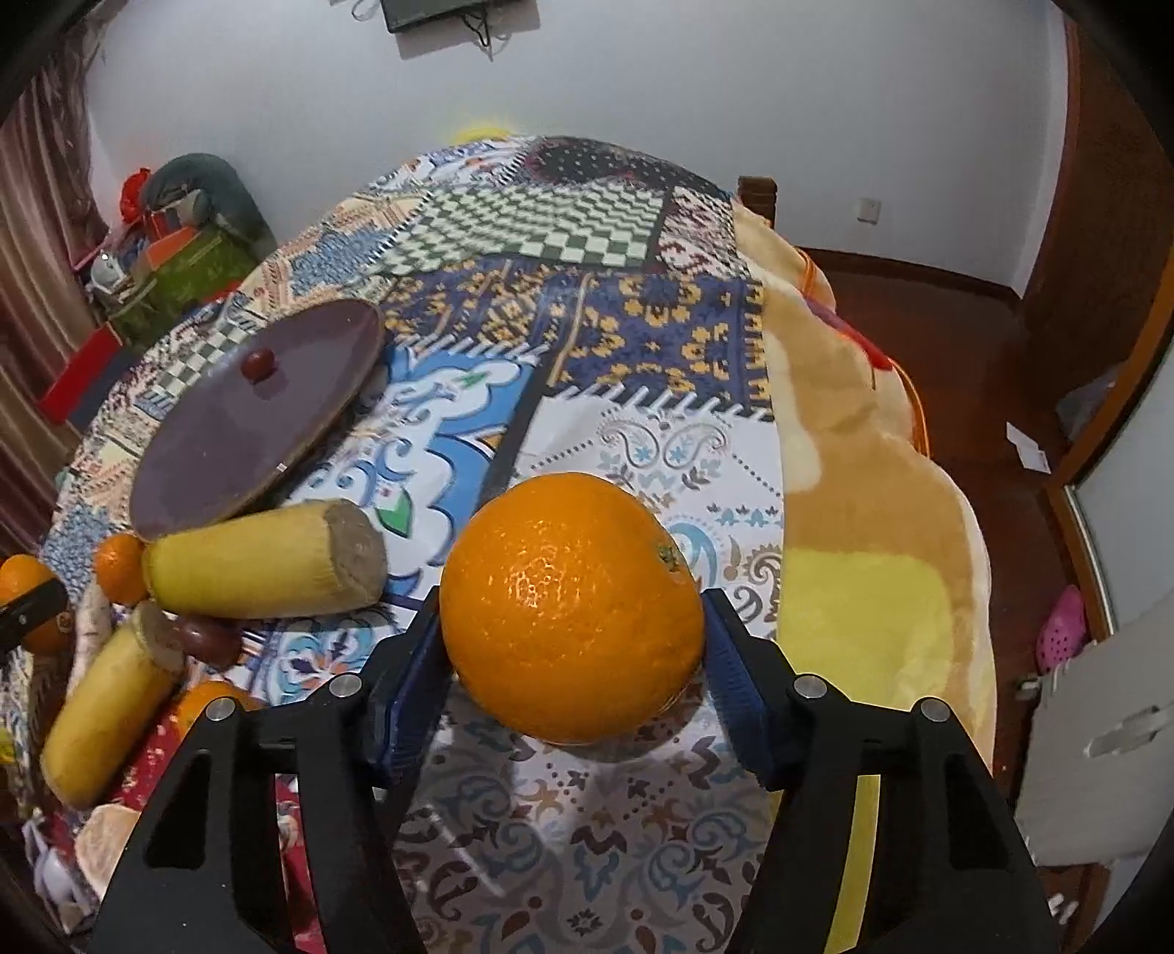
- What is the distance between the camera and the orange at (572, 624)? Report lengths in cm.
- 8.0 cm
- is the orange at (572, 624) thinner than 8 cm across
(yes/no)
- yes
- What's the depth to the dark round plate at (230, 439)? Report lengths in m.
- 0.212 m
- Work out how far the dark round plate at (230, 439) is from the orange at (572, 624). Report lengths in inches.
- 9.8 in
